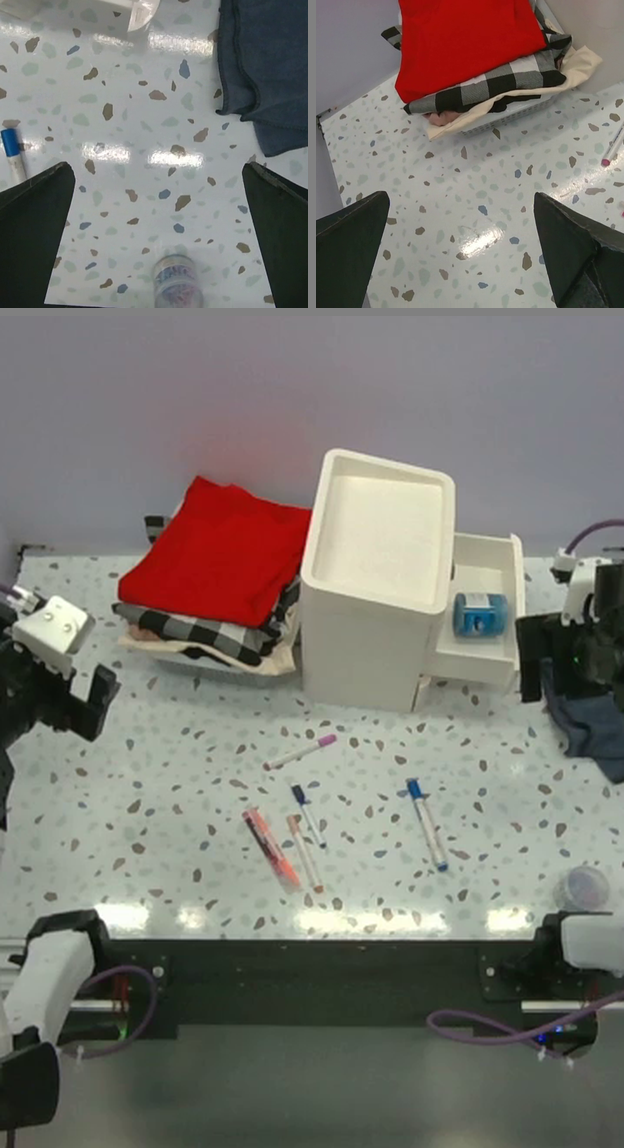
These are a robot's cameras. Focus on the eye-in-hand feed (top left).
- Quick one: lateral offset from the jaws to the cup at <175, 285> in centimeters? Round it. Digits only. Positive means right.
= +2
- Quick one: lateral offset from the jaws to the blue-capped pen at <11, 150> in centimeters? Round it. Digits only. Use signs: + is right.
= -17
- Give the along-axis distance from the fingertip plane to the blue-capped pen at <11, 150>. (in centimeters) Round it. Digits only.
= 12
